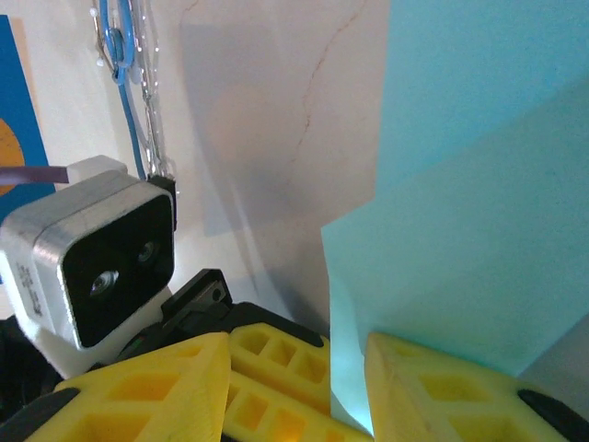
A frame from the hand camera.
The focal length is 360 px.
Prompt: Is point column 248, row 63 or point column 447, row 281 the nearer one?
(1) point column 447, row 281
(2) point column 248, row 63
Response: 1

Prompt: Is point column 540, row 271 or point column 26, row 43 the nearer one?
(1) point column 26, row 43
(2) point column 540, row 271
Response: 2

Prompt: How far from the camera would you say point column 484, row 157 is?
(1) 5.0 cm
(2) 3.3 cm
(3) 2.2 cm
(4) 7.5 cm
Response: 4

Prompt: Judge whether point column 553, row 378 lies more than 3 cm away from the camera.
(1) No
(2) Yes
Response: 2

